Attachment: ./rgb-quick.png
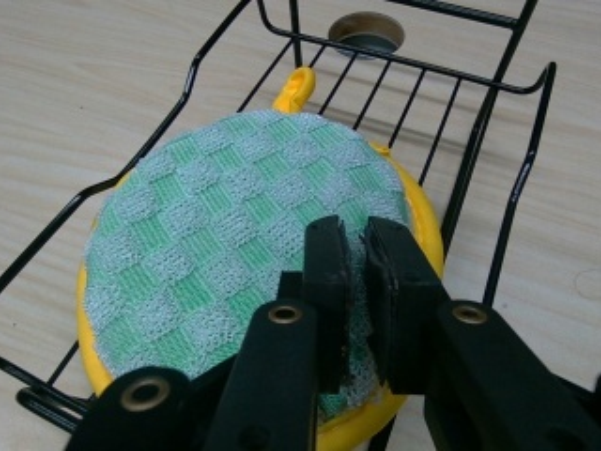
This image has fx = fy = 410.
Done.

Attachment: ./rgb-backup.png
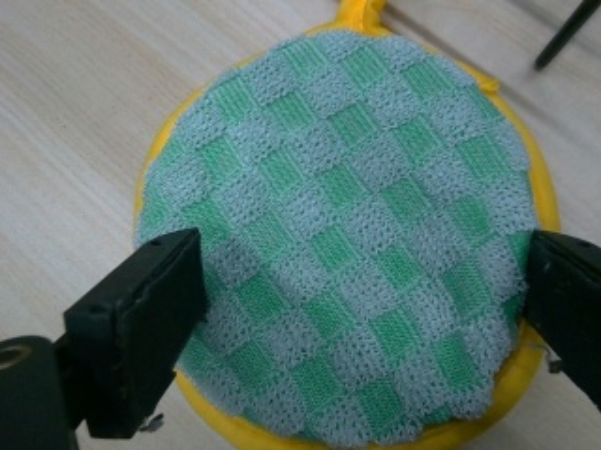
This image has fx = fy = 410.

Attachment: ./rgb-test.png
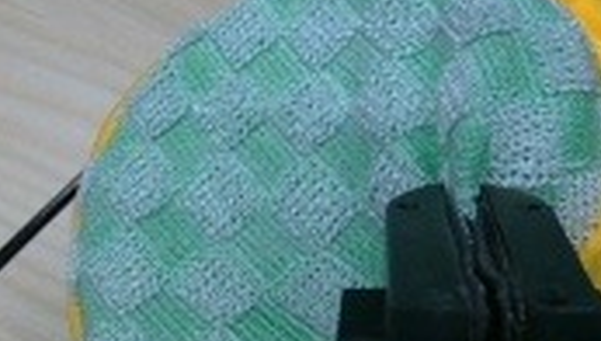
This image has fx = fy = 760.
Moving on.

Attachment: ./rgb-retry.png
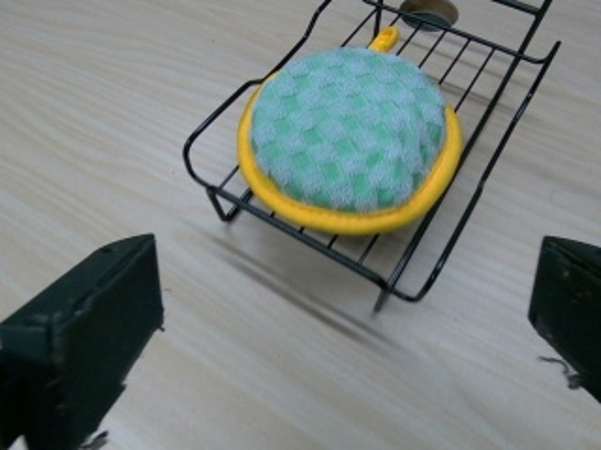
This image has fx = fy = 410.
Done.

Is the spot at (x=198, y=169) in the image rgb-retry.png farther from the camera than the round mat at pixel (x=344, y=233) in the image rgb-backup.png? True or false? True
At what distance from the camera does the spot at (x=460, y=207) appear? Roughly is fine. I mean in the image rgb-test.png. ~109 millimetres
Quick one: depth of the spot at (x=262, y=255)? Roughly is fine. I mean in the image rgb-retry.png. ~247 millimetres
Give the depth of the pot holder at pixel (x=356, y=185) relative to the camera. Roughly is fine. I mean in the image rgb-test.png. ~118 millimetres
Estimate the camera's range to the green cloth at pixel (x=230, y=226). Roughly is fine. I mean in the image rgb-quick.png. ~113 millimetres
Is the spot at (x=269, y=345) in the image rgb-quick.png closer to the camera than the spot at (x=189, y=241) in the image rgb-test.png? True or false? True
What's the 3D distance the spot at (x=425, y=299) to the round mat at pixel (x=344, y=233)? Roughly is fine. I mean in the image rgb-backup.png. ~24 millimetres
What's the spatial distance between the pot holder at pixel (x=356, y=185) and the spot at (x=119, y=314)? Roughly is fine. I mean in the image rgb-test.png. ~45 millimetres
